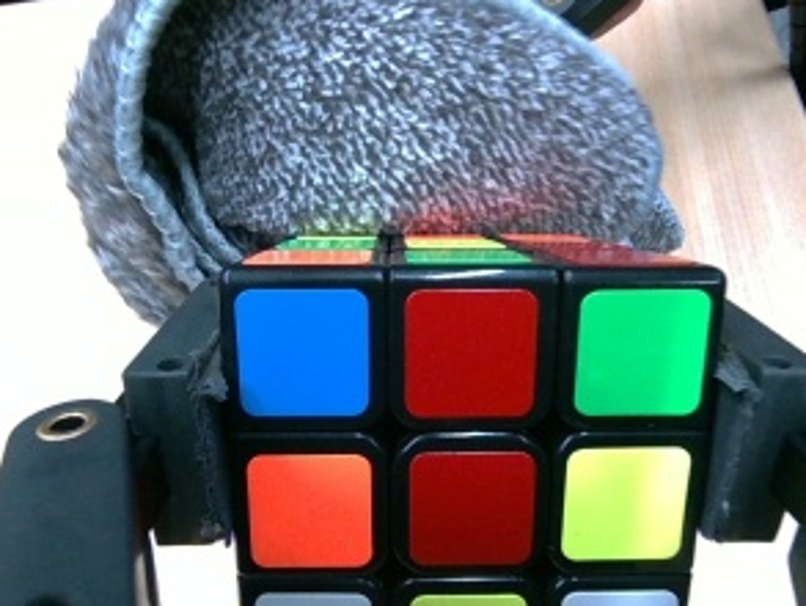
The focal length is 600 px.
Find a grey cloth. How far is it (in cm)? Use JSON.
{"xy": [284, 114], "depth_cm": 10.9}
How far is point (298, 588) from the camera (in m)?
0.081
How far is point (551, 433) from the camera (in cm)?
7.9
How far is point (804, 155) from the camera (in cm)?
24.5
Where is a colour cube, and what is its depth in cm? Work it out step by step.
Pixel: (471, 373)
Edge pixels: (229, 442), (708, 442)
Apparent size = 708 - 229 = 479 px
Physical size ≈ 6.2 cm
Depth = focal length × physical size / apparent size = 600 × 6.2 / 479 = 7.8 cm
